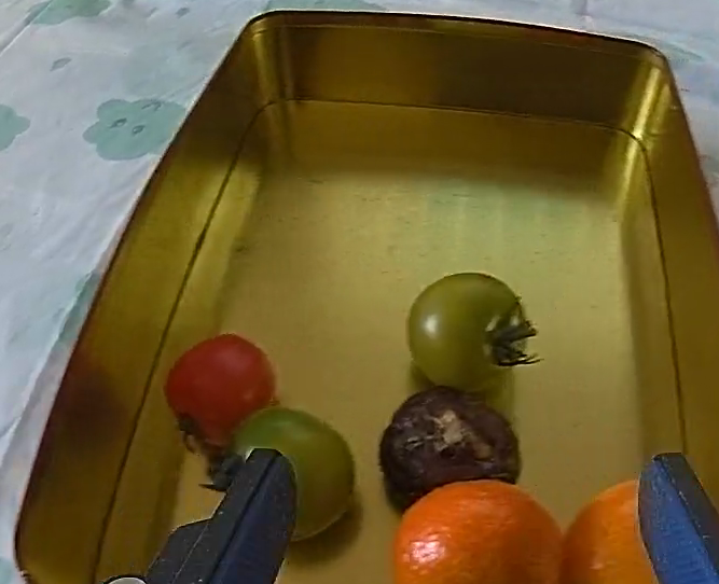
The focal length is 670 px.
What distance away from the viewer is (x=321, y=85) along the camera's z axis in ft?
0.94

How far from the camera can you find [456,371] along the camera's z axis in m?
0.19

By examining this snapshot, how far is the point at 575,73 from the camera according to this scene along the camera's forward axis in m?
0.26

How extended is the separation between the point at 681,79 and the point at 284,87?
201 mm

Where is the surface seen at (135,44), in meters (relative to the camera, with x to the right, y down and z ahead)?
(-0.132, -0.138, 0.345)

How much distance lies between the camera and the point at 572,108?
0.27 metres

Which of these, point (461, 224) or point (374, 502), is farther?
point (461, 224)

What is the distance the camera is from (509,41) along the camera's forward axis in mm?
252

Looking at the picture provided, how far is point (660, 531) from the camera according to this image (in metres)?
0.10

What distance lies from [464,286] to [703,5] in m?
0.31

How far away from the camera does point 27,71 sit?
13.47 inches

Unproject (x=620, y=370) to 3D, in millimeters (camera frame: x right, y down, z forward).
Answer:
(86, 26, 207)

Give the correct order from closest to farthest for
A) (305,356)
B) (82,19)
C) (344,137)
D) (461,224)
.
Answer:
(305,356) < (461,224) < (344,137) < (82,19)

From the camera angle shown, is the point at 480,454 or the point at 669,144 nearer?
the point at 480,454

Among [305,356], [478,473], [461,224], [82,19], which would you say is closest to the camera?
[478,473]

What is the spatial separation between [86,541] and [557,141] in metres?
0.24

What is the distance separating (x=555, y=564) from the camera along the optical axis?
0.14 m

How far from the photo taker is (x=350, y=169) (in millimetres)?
269

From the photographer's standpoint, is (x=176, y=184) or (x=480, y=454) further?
(x=176, y=184)

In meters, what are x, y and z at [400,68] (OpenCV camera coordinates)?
(0.016, -0.096, 0.274)

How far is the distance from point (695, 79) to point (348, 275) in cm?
21.6

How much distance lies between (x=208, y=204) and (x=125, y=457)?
10.2 cm

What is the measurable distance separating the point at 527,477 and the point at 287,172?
155 millimetres
